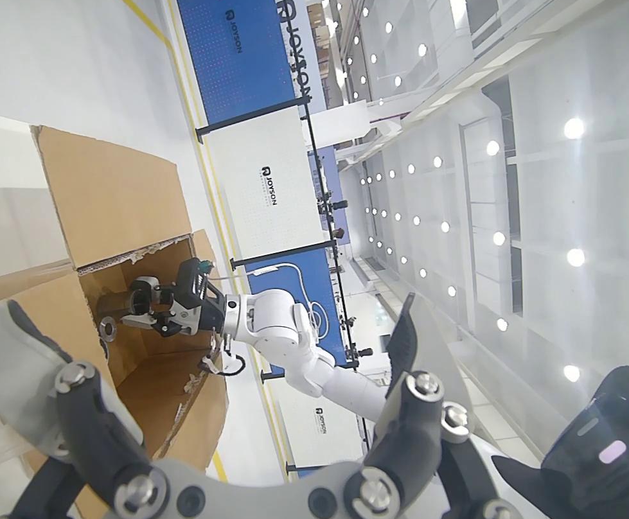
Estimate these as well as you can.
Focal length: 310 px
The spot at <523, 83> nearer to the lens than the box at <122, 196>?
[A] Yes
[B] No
B
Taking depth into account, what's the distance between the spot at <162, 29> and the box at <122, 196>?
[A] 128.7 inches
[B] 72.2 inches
A
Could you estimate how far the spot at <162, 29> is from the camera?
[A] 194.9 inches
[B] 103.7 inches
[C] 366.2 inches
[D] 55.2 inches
B
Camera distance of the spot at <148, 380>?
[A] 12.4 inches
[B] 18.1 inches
B
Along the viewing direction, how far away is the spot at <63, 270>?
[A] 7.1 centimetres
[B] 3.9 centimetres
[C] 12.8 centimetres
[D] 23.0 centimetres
D
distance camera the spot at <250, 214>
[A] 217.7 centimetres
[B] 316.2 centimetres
B
